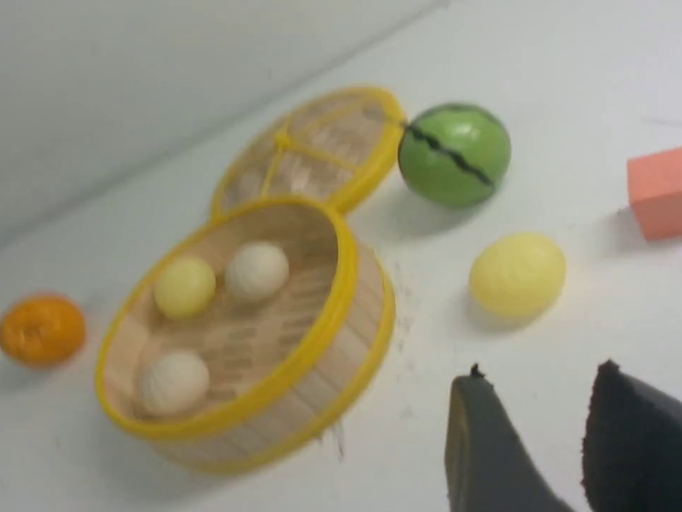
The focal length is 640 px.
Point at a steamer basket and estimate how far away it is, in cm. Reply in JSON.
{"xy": [339, 317], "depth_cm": 37.3}
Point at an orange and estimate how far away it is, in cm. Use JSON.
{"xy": [42, 324], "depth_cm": 60.6}
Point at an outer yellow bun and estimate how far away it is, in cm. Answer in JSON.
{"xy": [516, 281], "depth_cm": 34.4}
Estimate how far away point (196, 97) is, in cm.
80.2
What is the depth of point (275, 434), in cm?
38.9
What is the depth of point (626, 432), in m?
0.09
